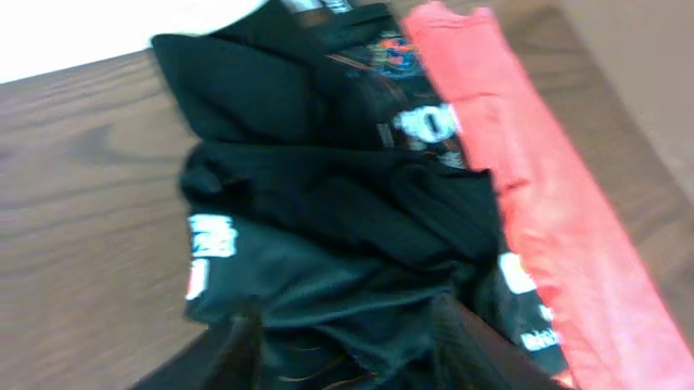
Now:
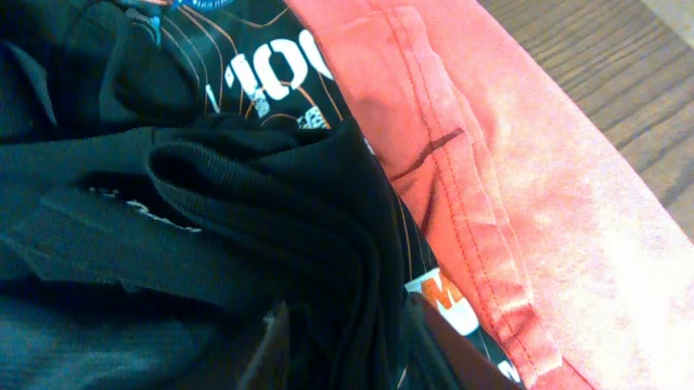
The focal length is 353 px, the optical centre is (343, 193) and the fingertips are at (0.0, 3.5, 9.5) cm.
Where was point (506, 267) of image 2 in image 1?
[545, 261]
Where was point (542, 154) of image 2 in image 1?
[569, 202]
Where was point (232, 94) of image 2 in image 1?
[398, 133]
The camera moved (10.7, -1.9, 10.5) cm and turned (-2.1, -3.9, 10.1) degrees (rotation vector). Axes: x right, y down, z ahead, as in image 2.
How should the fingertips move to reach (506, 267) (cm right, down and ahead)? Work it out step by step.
Match in image 1: (545, 261)
Lens distortion: small
Corrected for the turn = (545, 261) rotated by (2.1, 3.9, -10.1) degrees = (585, 210)
Parallax in x = 585 - 506 = 79 px
Pixels from centre = 585 - 343 = 242 px
Depth = (focal length × move right - pixels from centre × move ahead) / parallax = (353 × 10.7 - 242 × 10.5) / 79 = (3777.1 - 2541) / 79 = 1236.1 / 79 = 15.6 cm
Right of the camera = (x - centre x) × depth / focal length = (506 - 343) × 15.6 / 353 = 7.2 cm
Down from the camera = (y - centre y) × depth / focal length = (267 - 193) × 15.6 / 353 = 3.3 cm
From the fingertips = (right, down, depth) - fingertips = (7.2, 3.3, 15.6) - (0.0, 3.5, 9.5) = (7.2, -0.2, 6.1) cm
Is that point where the fingertips would close? no
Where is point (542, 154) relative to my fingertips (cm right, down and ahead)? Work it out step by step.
Match in image 1: (569, 202)
Lens distortion: small
Corrected for the turn = (569, 202) rotated by (2.1, 3.9, -10.1) degrees = (602, 145)
Parallax in x = 602 - 542 = 60 px
Pixels from centre = 602 - 343 = 259 px
Depth = (focal length × move right - pixels from centre × move ahead) / parallax = (353 × 10.7 - 259 × 10.5) / 60 = (3777.1 - 2719.5) / 60 = 1057.6 / 60 = 17.6 cm
Right of the camera = (x - centre x) × depth / focal length = (542 - 343) × 17.6 / 353 = 9.9 cm
Down from the camera = (y - centre y) × depth / focal length = (154 - 193) × 17.6 / 353 = -1.9 cm
From the fingertips = (right, down, depth) - fingertips = (9.9, -1.9, 17.6) - (0.0, 3.5, 9.5) = (9.9, -5.4, 8.1) cm
Is that point where the fingertips would close? no
